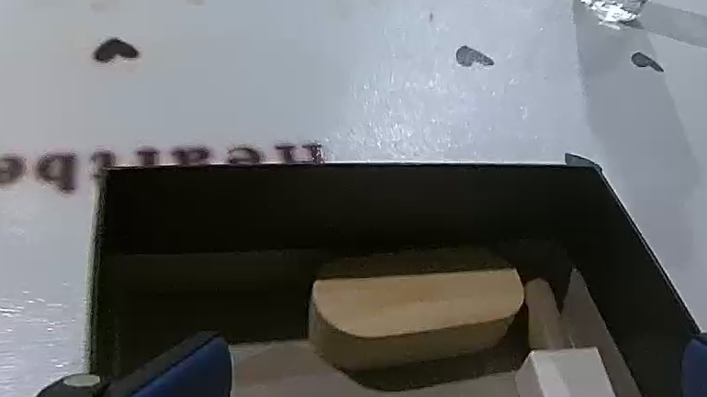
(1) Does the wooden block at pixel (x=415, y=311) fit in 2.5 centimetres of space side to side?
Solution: no
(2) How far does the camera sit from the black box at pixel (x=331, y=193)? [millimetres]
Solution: 249 millimetres
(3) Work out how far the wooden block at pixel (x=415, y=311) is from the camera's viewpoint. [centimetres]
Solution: 25.6 centimetres
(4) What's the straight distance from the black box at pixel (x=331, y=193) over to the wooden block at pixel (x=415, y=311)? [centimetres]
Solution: 5.4 centimetres
